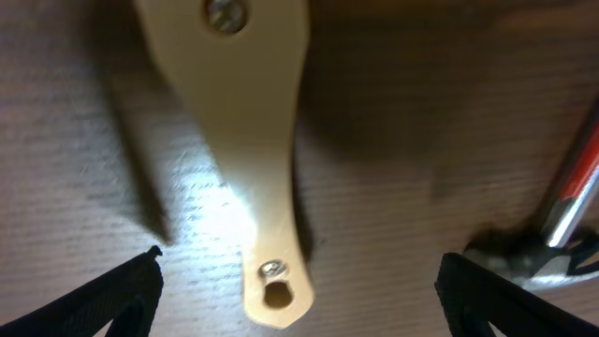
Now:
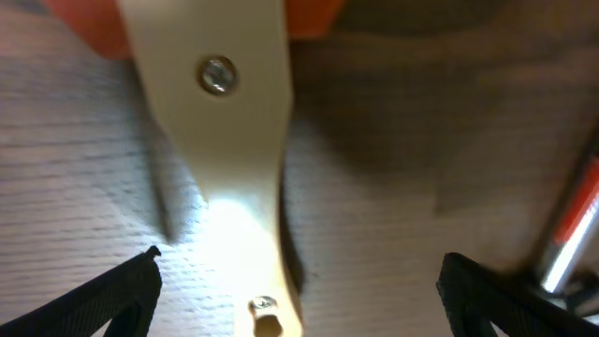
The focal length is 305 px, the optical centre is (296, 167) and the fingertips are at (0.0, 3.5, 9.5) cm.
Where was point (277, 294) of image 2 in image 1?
[288, 258]
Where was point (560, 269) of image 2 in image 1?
[565, 225]
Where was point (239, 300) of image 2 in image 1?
[248, 268]
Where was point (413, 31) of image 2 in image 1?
out of view
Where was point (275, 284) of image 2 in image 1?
[286, 247]
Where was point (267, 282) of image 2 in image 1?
[277, 245]
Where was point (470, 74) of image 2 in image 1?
[488, 19]
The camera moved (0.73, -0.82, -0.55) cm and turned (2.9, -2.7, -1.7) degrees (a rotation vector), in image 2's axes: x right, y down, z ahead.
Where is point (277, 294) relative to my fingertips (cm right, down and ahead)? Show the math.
Match in image 1: (288, 258)
Lens distortion: small
Corrected for the turn = (288, 258) rotated by (-2.9, 2.7, 1.7) degrees = (299, 275)
Shift in x = 299 − 277 = 22 px
Pixels from centre = 299 − 296 = 3 px
Depth = (focal length × move right − pixels from centre × move ahead) ÷ shift = (305 × 0.73 − 3 × (-0.55)) ÷ 22 = (222.65 − (-1.65)) ÷ 22 = 224.3 ÷ 22 = 10.2 cm
Right of the camera = (x − centre x) × depth ÷ focal length = (277 − 296) × 10.2 ÷ 305 = -0.6 cm
Down from the camera = (y − centre y) × depth ÷ focal length = (294 − 167) × 10.2 ÷ 305 = 4.2 cm
From the fingertips = (right, down, depth) − fingertips = (-0.6, 4.2, 10.2) − (0.0, 3.5, 9.5) = (-0.6, 0.7, 0.7) cm
Between the fingers? maybe
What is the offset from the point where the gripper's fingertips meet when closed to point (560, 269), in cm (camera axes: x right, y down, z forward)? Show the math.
Match in image 1: (565, 225)
Lens distortion: small
Corrected for the turn = (565, 225) rotated by (-2.9, 2.7, 1.7) degrees = (593, 253)
Shift in x = 593 − 560 = 33 px
Pixels from centre = 593 − 296 = 297 px
Depth = (focal length × move right − pixels from centre × move ahead) ÷ shift = (305 × 0.73 − 297 × (-0.55)) ÷ 33 = (222.65 − (-163.35)) ÷ 33 = 386 ÷ 33 = 11.7 cm
Right of the camera = (x − centre x) × depth ÷ focal length = (560 − 296) × 11.7 ÷ 305 = 10.1 cm
Down from the camera = (y − centre y) × depth ÷ focal length = (269 − 167) × 11.7 ÷ 305 = 3.9 cm
From the fingertips = (right, down, depth) − fingertips = (10.1, 3.9, 11.7) − (0.0, 3.5, 9.5) = (10.1, 0.4, 2.2) cm
Between the fingers? no
